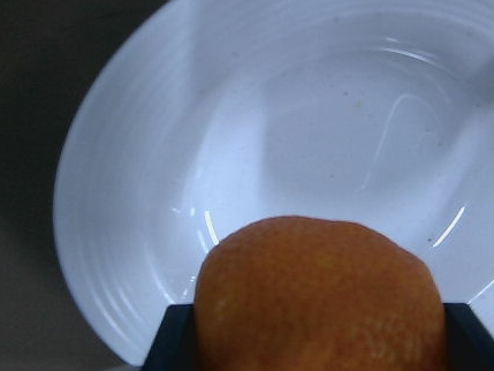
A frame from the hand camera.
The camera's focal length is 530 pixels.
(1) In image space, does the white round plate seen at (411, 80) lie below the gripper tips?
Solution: no
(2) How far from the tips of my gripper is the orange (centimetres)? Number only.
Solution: 2.2
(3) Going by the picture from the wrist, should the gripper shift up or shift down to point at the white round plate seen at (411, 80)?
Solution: up
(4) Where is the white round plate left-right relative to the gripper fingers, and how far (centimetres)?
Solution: right: 4.0
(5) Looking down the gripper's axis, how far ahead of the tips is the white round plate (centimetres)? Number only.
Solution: 5.3
